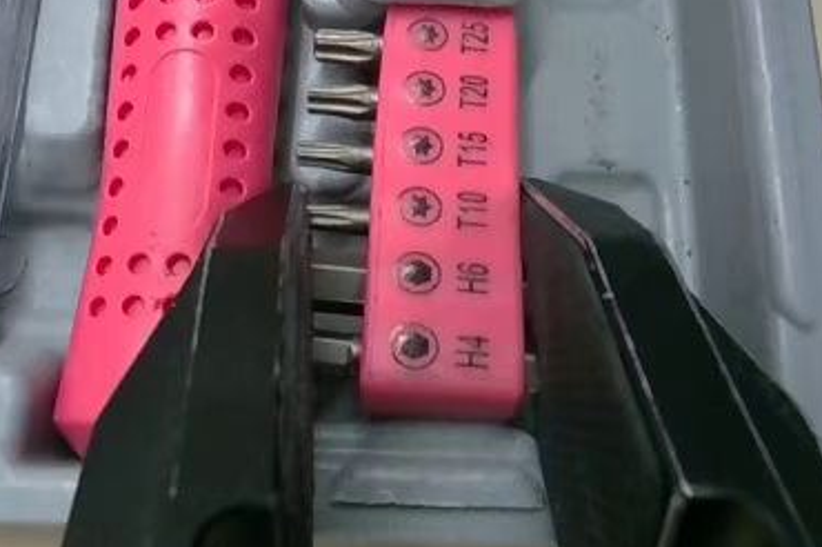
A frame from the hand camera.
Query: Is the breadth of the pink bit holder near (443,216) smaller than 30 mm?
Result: Yes
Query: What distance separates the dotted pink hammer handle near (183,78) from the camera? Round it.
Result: 10 cm
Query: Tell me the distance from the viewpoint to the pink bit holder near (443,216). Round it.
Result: 10 cm
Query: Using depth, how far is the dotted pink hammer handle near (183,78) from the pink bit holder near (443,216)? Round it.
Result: 3 cm
